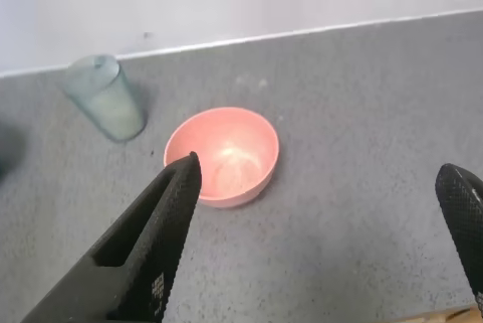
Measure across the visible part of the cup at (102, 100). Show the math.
True size ~ 7.9 cm
Endpoints: (86, 116), (126, 79)
Size in the image = sqrt((126 - 86)**2 + (116 - 79)**2) = 54 px
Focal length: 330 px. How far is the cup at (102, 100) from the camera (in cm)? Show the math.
Distance = focal length * true size / size in the image = 330 * 7.9 / 54 = 48.3 cm
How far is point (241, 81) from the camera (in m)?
0.59
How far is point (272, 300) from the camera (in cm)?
38.8
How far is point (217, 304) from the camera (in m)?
0.39
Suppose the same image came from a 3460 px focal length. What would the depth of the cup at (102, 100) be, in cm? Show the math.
Distance = focal length * true size / size in the image = 3460 * 7.9 / 54 = 506.2 cm
